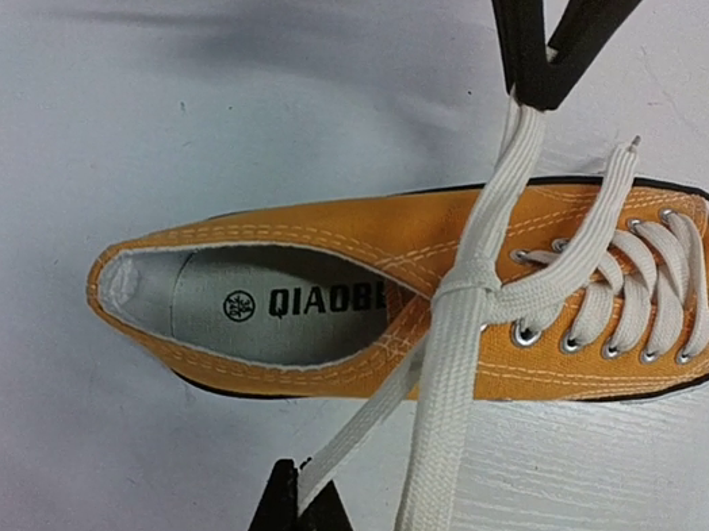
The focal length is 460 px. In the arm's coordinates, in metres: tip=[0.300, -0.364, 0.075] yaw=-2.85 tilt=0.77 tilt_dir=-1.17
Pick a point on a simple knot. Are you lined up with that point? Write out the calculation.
Simple knot: at (468, 287)
Spot straight below the gripper: (328, 438)
Gap right in the image ≈ 0.036 m
Gap up in the image ≈ 0.039 m
Image right, in the arm's axes = (cos(yaw), sin(yaw)) = (cos(-2.85), sin(-2.85)) = (-0.958, -0.287)
Image up, in the arm's axes = (-sin(yaw), cos(yaw)) = (0.287, -0.958)
Move = gap right × image right + gap up × image up = 0.036 × (-0.958, -0.287) + 0.039 × (0.287, -0.958) = (-0.023, -0.048) m
New position = tip + move = (0.300, -0.364) + (-0.023, -0.048) = (0.277, -0.412) m
Distance to move = √((-0.023)² + (-0.048)²) = 0.053 m
Lined up (within 0.02 m)? 0.053 ≥ 0.02, so no
